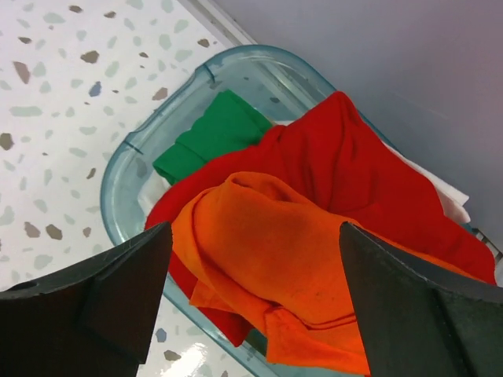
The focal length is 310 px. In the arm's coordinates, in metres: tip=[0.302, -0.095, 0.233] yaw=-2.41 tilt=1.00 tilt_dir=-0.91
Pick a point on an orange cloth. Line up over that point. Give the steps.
Orange cloth: pixel (259, 245)
Spot straight below the gripper: (247, 230)
Offset right in the image ≈ 0.008 m
Offset up in the image ≈ -0.010 m
Image right, in the arm's axes = (cos(yaw), sin(yaw)) = (cos(-2.41), sin(-2.41)) = (-0.744, -0.668)
Image up, in the arm's axes = (-sin(yaw), cos(yaw)) = (0.668, -0.744)
Move = offset right × image right + offset up × image up = 0.008 × (-0.744, -0.668) + (-0.010) × (0.668, -0.744) = (-0.013, 0.002) m
Goal = tip + move = (0.302, -0.095) + (-0.013, 0.002) = (0.289, -0.093) m
Length of the move = √((-0.013)² + 0.002²) = 0.013 m
Lined up to begin with (within 0.02 m)? 0.013 < 0.02, so yes
